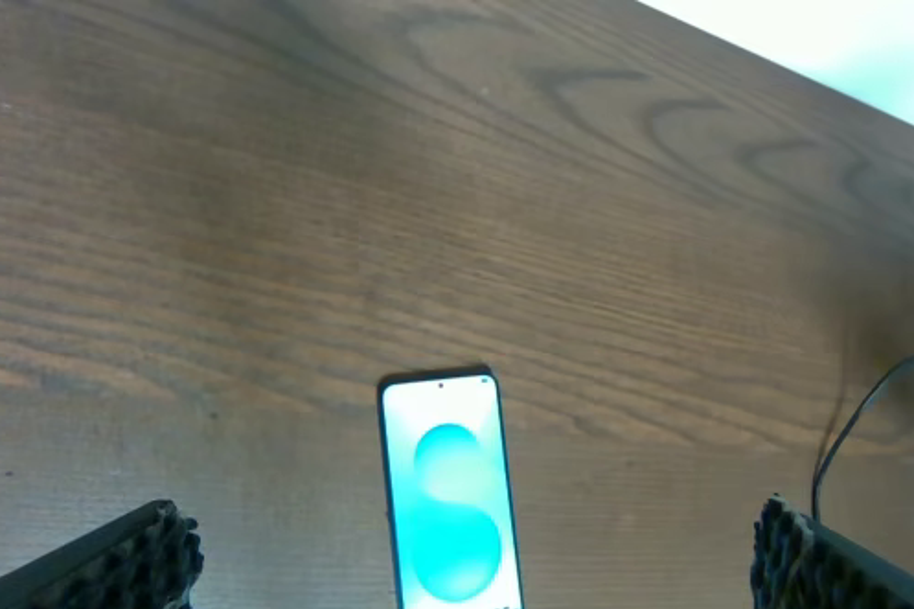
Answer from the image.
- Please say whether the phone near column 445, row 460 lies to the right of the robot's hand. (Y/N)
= N.
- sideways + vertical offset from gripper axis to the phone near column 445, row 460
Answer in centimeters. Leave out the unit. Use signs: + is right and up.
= [-2.0, -15.0]
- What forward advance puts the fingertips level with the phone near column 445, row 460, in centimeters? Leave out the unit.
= 21.1
